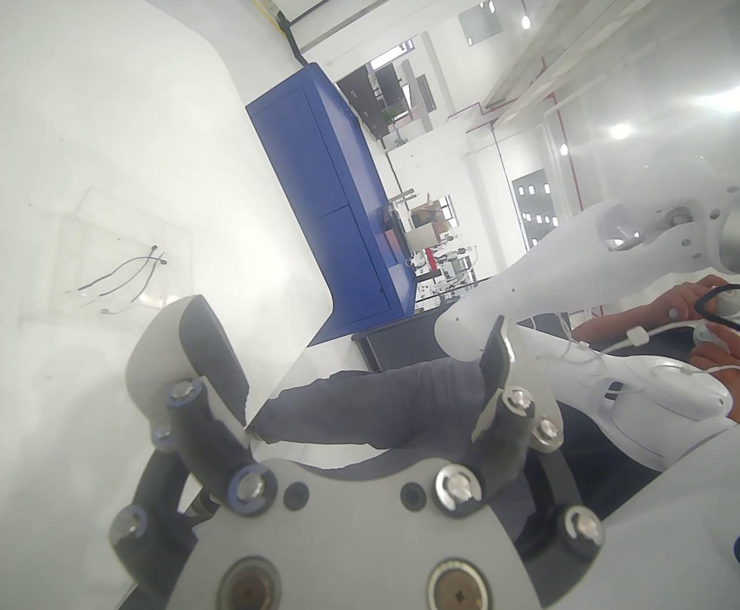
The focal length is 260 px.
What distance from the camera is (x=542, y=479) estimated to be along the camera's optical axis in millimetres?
75

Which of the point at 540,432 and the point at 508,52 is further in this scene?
the point at 508,52

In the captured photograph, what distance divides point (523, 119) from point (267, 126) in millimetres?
5240

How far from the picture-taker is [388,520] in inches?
2.11

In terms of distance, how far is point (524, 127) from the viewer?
4196mm

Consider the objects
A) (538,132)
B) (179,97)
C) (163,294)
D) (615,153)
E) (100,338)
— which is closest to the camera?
(100,338)

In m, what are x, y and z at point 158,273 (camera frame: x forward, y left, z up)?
(0.276, 0.211, 0.031)

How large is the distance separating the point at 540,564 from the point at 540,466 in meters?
0.02

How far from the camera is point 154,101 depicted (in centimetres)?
34.7

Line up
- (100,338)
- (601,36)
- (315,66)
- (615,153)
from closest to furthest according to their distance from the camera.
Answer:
(100,338) < (315,66) < (601,36) < (615,153)

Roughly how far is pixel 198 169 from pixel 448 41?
203.95 inches

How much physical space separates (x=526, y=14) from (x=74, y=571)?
551.3 cm

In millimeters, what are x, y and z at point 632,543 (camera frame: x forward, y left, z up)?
(211, -227, -198)

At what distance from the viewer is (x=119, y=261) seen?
245 millimetres

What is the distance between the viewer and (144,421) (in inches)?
8.44

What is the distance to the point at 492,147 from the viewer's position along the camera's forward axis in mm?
4303

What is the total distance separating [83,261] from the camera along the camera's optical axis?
0.723 ft

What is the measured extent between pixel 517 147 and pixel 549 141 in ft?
1.45

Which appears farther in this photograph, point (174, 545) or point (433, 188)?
point (433, 188)

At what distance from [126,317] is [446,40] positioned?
5.41 m

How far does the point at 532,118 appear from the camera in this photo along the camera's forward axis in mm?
4130

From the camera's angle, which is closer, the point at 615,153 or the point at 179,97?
the point at 179,97

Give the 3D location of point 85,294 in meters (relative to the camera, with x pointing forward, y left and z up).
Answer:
(0.213, 0.223, 0.007)
